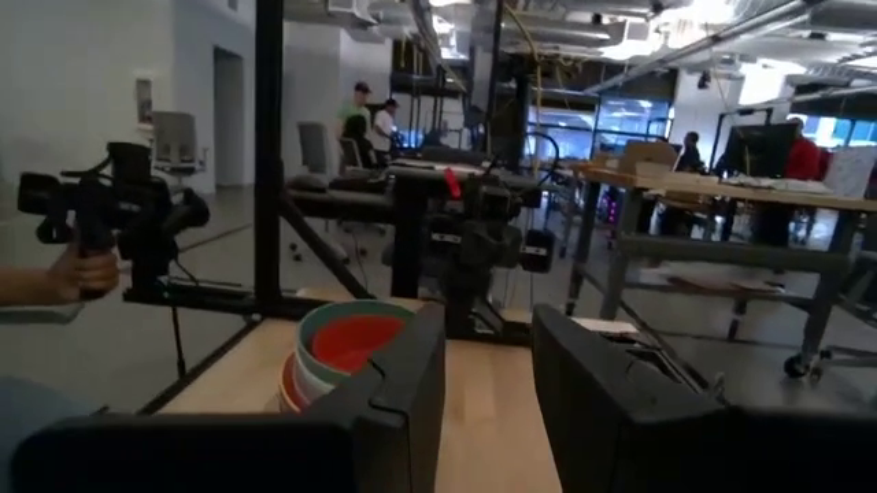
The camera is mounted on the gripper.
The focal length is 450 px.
[INFO] the teal bowl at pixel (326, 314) side-to-side offset from the jaws: 0.14 m left
[INFO] jaw tips to the teal bowl forward along the tool axis: 0.35 m
